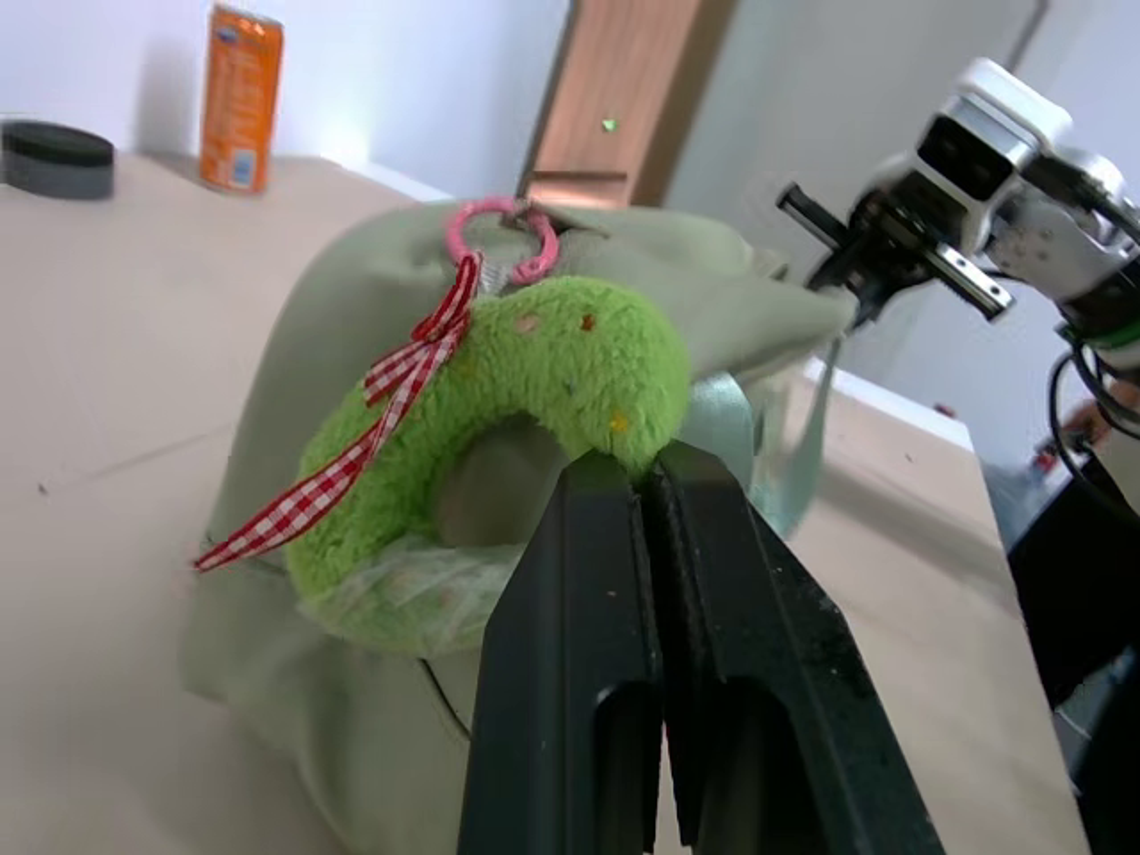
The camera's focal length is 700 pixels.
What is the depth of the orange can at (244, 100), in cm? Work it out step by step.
Physical size ~ 6.0 cm
Edges: (204, 97), (277, 103)
Size in pixels = sqrt((277 - 204)**2 + (103 - 97)**2) = 73 px
Depth = focal length * physical size / size in pixels = 700 * 6.0 / 73 = 57.5 cm
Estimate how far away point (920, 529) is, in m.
0.46
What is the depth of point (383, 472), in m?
0.12
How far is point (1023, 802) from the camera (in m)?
0.27
